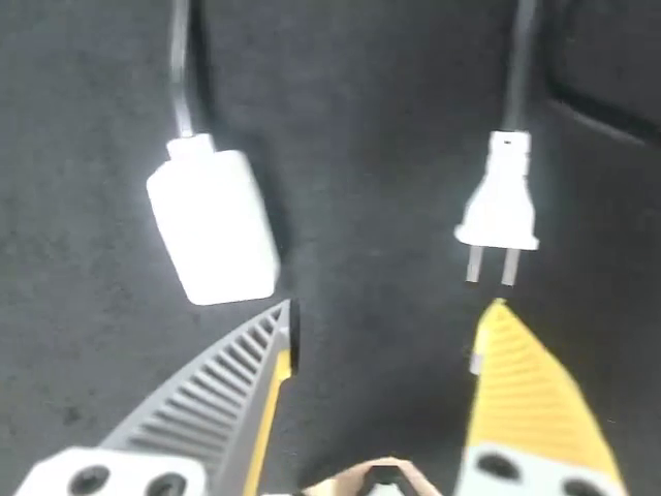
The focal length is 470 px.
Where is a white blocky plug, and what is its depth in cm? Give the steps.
Pixel: (208, 204)
Opposite edges: (187, 137), (236, 299)
Size in the image = √((236 - 187)² + (299 - 137)²) = 169 px
True size ≈ 5.5 cm
Depth = focal length · true size / size in the image = 470 · 5.5 / 169 = 15.3 cm
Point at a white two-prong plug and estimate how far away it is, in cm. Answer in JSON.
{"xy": [499, 216], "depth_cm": 16.1}
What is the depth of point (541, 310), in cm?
18.6
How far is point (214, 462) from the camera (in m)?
0.077
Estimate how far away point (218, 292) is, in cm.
15.8
